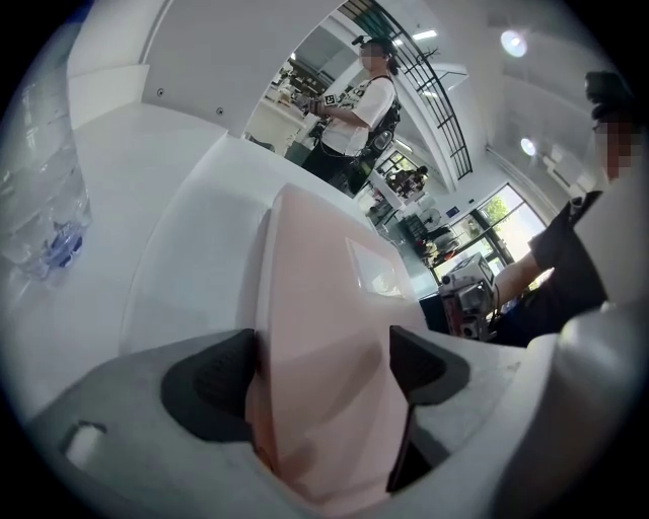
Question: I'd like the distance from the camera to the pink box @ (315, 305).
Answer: about 0.09 metres

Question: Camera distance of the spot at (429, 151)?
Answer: about 3.35 metres

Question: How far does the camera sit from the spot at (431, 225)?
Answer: about 4.20 metres

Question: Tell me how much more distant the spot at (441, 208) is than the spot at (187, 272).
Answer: about 4.09 metres

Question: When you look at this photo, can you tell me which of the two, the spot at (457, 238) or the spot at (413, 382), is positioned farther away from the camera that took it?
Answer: the spot at (457, 238)

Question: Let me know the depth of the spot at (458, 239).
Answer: about 3.75 metres

